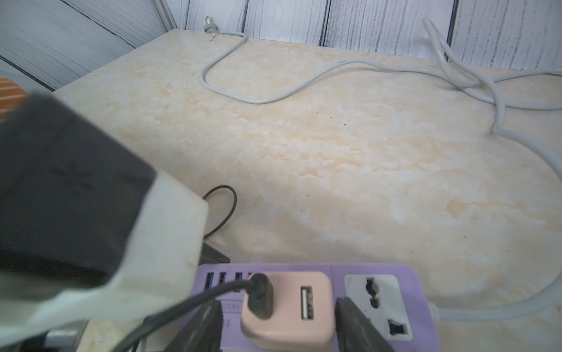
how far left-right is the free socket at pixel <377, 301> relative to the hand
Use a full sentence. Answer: Laterally, the free socket at pixel <377, 301> lies away from the gripper tips by 5.4 cm right.
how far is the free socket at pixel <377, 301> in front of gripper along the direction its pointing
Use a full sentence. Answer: Moving straight along its axis, the tool tip reaches the level of the free socket at pixel <377, 301> after 0.8 cm.
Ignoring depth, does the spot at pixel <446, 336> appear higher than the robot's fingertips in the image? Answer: No.
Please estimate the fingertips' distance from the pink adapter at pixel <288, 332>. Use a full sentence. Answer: The pink adapter at pixel <288, 332> sits 2.1 cm from the gripper's fingertips.
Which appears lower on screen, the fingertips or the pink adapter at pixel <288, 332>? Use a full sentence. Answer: The pink adapter at pixel <288, 332> is lower in the 2D image.
